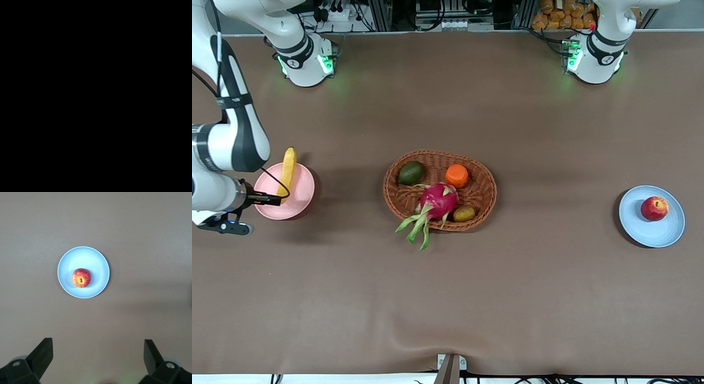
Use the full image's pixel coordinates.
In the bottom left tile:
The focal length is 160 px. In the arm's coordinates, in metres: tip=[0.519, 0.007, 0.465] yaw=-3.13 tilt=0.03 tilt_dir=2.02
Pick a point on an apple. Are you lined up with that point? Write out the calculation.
Apple: pixel (81, 278)
Spot straight below the gripper: (104, 291)
Gap right in the image ≈ -0.079 m
Gap up in the image ≈ 0.058 m
Image right, in the arm's axes = (cos(yaw), sin(yaw)) = (cos(-3.13), sin(-3.13)) = (-1.000, -0.012)
Image up, in the arm's axes = (-sin(yaw), cos(yaw)) = (0.012, -1.000)
Move = gap right × image right + gap up × image up = -0.079 × (-1.000, -0.012) + 0.058 × (0.012, -1.000) = (0.080, -0.057) m
Goal = tip + move = (0.519, 0.007) + (0.080, -0.057) = (0.599, -0.050) m
Length of the move = √(0.080² + (-0.057)²) = 0.098 m
Lined up (within 0.02 m)? 0.098 ≥ 0.02, so no
